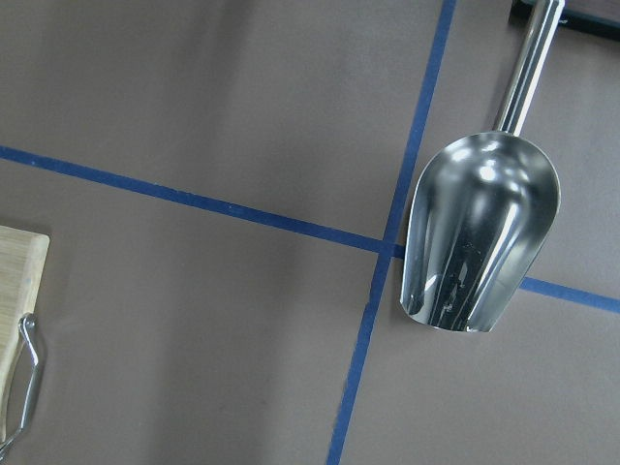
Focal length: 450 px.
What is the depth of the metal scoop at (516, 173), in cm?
30.3
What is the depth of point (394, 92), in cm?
35.2
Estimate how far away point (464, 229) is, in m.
0.319
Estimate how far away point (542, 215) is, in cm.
30.8
